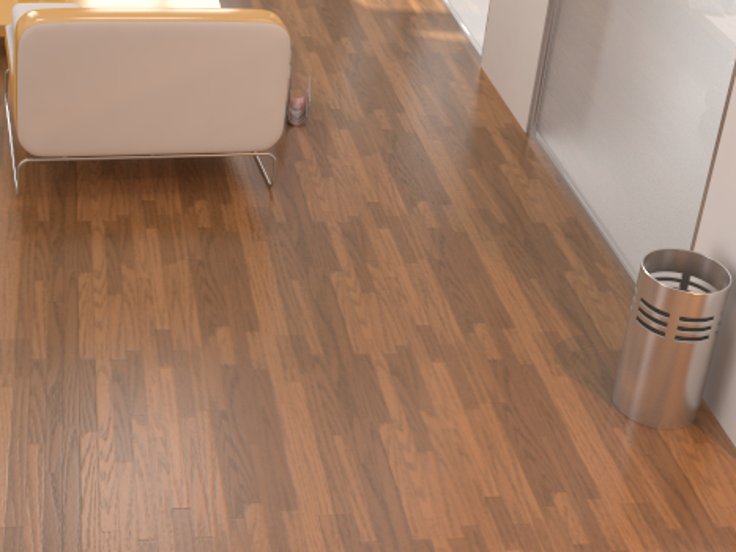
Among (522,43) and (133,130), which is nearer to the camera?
(133,130)

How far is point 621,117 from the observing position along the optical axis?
4.76 meters

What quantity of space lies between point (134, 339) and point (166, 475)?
615mm

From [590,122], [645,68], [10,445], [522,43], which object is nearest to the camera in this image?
[10,445]

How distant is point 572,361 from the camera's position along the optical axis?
14.0ft

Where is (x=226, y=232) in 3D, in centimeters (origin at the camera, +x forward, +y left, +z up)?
(470, 48, 15)

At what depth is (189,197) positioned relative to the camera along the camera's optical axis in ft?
16.0

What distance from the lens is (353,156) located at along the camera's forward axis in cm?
531

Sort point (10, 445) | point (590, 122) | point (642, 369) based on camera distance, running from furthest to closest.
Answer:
1. point (590, 122)
2. point (642, 369)
3. point (10, 445)

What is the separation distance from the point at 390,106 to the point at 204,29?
53.2 inches

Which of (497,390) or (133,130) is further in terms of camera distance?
(133,130)

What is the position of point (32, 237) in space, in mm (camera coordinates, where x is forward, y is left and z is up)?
(4536, 1093, 126)

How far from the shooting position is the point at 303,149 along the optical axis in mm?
5324

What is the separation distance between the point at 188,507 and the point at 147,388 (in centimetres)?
50

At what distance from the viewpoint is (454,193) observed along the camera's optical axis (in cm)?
514

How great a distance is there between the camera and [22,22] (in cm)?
446

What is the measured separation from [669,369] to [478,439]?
1.85ft

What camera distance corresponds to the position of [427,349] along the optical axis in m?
4.23

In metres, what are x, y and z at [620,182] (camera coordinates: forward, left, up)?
(4.79, -0.86, 0.32)

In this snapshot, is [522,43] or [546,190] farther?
[522,43]

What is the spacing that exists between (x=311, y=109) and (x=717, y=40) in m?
2.02

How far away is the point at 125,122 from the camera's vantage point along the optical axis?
15.3ft

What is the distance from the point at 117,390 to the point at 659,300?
4.93ft
